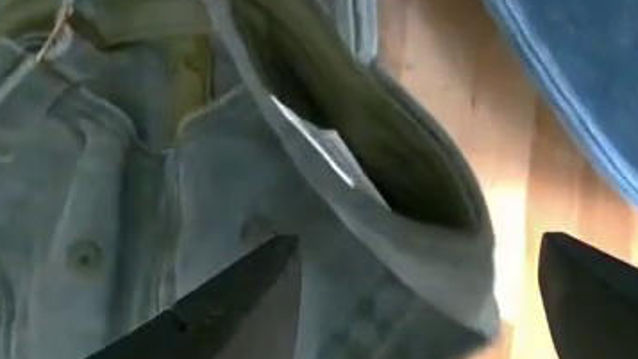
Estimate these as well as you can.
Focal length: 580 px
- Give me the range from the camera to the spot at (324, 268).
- 141 millimeters
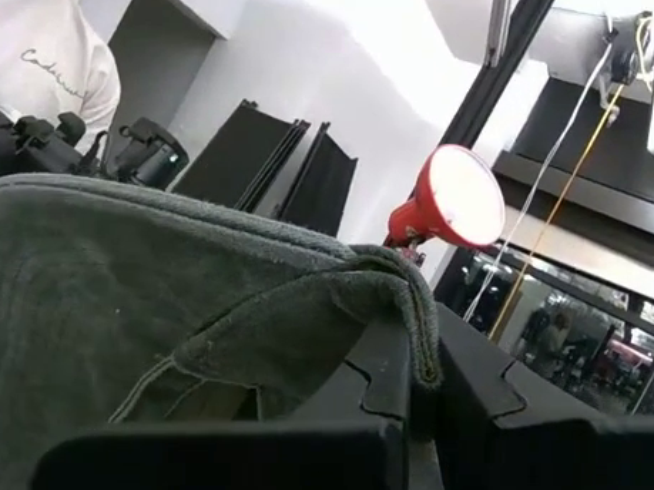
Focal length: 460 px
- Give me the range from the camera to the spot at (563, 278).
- 3334 millimeters
